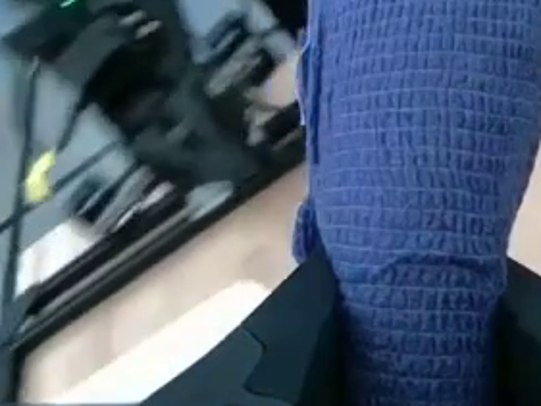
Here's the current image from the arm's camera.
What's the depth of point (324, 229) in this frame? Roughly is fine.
About 10 cm from the camera.

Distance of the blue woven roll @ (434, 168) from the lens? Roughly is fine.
9 cm from the camera.

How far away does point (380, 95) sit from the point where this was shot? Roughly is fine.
It's about 9 cm away.

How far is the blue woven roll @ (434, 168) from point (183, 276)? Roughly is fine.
~59 cm

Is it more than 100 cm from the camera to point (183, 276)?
no

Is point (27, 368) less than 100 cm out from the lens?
yes

